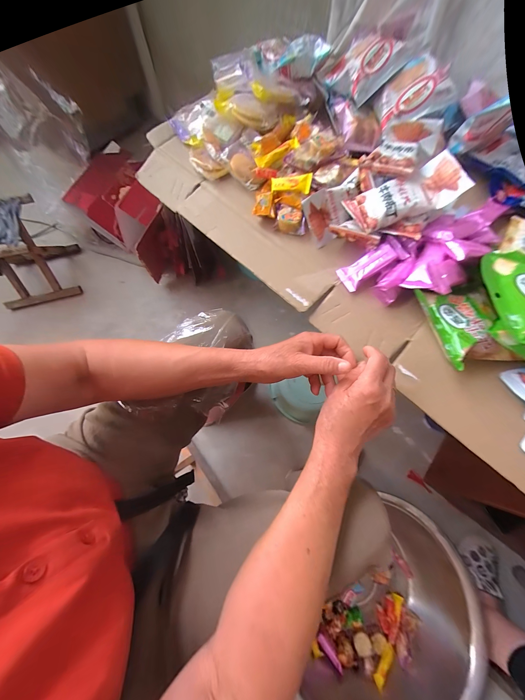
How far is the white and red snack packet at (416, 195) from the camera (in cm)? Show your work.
Edge pixels: (356, 224), (463, 169)
Actual size ≈ 17.5 cm
Apparent size = √((463 − 356)² + (224 − 169)²) = 120 px
Focal length ≈ 240 px
Depth = focal length × actual size ÷ apparent size = 240 × 17.5 ÷ 120 = 35.0 cm
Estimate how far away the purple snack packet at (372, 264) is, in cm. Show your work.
Edge pixels: (341, 283), (401, 243)
Actual size ≈ 11.3 cm
Apparent size = √((401 − 341)² + (283 − 243)²) = 72 px
Depth = focal length × actual size ÷ apparent size = 240 × 11.3 ÷ 72 = 37.7 cm
